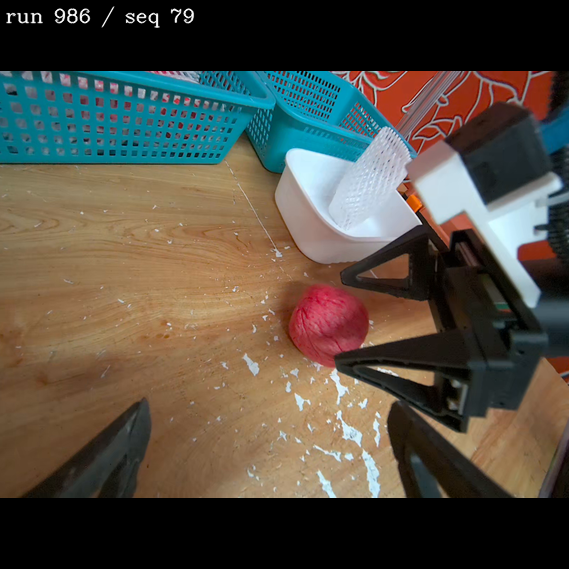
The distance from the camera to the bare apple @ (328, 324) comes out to 221 mm.
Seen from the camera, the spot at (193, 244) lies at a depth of 251 mm.
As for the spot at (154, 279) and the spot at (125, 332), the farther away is the spot at (154, 279).
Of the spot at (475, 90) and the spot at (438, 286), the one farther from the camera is the spot at (475, 90).
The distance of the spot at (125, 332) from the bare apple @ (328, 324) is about 168 mm.
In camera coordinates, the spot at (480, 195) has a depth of 117 mm.
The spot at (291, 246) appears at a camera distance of 326 mm.
